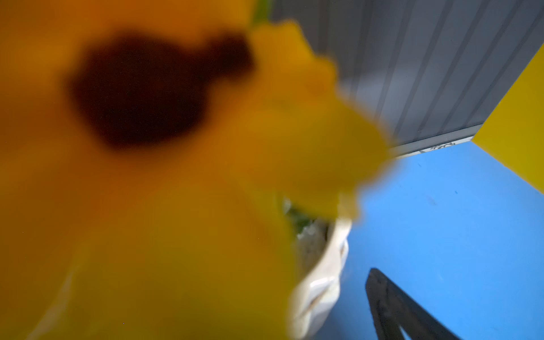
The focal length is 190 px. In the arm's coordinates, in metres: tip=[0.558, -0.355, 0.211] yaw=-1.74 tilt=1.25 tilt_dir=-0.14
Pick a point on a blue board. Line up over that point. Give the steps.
Blue board: pixel (450, 229)
Where the gripper would land: (278, 299)
Error right in the image: about 0.127 m
Error up in the image: about 0.037 m
Image right, in the arm's axes = (cos(yaw), sin(yaw)) = (cos(-1.74), sin(-1.74)) = (-0.168, -0.986)
Image up, in the arm's axes = (-sin(yaw), cos(yaw)) = (0.986, -0.168)
Move = error right * image right + error up * image up = 0.127 * (-0.168, -0.986) + 0.037 * (0.986, -0.168) = (0.015, -0.131) m
Goal = tip + move = (0.558, -0.355) + (0.015, -0.131) = (0.573, -0.486) m
Distance to move = sqrt(0.015^2 + (-0.131)^2) = 0.132 m
Lined up before the move (within 0.02 m)? 0.132 >= 0.02, so no
